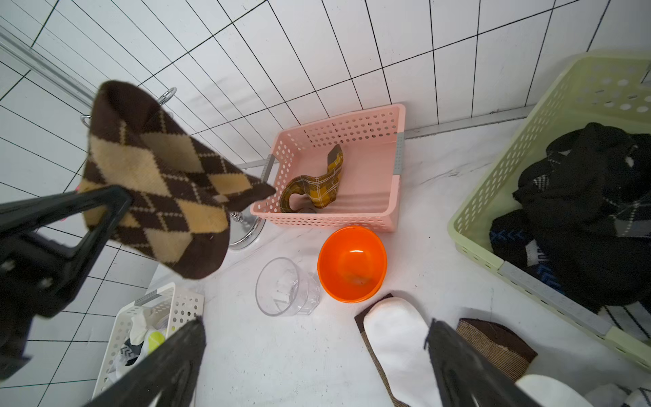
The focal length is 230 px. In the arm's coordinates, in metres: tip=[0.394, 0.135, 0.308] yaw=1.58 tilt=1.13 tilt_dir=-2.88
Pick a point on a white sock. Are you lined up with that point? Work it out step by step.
White sock: pixel (396, 328)
Where the gripper would land if it went straight down: (412, 360)
Gap right in the picture: about -0.016 m
Gap up in the picture: about 0.036 m
Picture right, in the arm's axes = (cos(yaw), sin(yaw)) = (cos(1.58), sin(1.58)) = (-0.009, 1.000)
Picture up, in the arm's axes = (-sin(yaw), cos(yaw)) = (-1.000, -0.009)
Move = gap right * picture right + gap up * picture up = -0.016 * (-0.009, 1.000) + 0.036 * (-1.000, -0.009) = (-0.036, -0.016) m
New position = tip + move = (0.394, 0.135) + (-0.036, -0.016) = (0.358, 0.119) m
Length of the move = sqrt((-0.036)^2 + (-0.016)^2) = 0.039 m
Lined up (within 0.02 m)? 0.039 >= 0.02, so no
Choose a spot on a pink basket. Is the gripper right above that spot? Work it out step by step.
Pink basket: pixel (367, 132)
Where the gripper would land if it went straight down: (412, 360)
Gap right in the picture: about -0.005 m
Gap up in the picture: about 0.376 m
Picture right, in the arm's axes = (cos(yaw), sin(yaw)) = (cos(1.58), sin(1.58)) = (-0.009, 1.000)
Picture up, in the arm's axes = (-sin(yaw), cos(yaw)) = (-1.000, -0.009)
Move = gap right * picture right + gap up * picture up = -0.005 * (-0.009, 1.000) + 0.376 * (-1.000, -0.009) = (-0.376, -0.008) m
New position = tip + move = (0.394, 0.135) + (-0.376, -0.008) = (0.018, 0.127) m
Length of the move = sqrt((-0.376)^2 + (-0.008)^2) = 0.376 m
Lined up (within 0.02 m)? 0.376 >= 0.02, so no
